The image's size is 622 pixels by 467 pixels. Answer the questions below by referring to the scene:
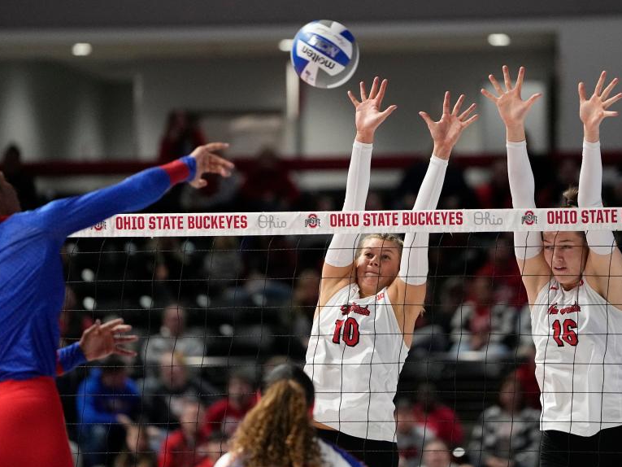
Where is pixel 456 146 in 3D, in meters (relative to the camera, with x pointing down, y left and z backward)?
(-1.28, -2.14, -31.05)

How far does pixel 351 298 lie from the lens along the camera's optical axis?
10.8 meters

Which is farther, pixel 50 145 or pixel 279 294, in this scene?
pixel 50 145

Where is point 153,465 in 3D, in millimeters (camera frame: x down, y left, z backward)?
(1949, 1324, -17651)

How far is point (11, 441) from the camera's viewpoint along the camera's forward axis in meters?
7.17

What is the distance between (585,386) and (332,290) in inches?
58.6

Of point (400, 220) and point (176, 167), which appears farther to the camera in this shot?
point (400, 220)

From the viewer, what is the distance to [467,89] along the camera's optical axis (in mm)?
30191

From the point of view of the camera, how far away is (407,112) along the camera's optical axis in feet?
101

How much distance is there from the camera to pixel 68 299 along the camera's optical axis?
1972 cm

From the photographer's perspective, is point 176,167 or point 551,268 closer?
point 176,167

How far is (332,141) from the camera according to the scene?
31432 millimetres

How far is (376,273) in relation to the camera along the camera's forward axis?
35.8ft

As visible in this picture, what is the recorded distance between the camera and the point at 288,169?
27705 mm

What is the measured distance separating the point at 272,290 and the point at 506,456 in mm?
5763

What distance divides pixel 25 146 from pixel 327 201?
9.60 m

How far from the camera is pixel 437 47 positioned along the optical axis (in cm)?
2815

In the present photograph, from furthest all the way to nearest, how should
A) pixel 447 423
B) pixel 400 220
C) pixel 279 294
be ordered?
pixel 279 294 → pixel 447 423 → pixel 400 220

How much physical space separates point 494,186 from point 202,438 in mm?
7147

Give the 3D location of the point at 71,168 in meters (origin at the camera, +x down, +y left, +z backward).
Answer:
(-0.88, 3.20, -28.12)

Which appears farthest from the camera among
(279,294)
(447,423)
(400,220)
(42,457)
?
(279,294)

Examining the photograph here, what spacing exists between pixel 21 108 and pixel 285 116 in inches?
156

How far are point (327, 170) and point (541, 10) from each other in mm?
4175
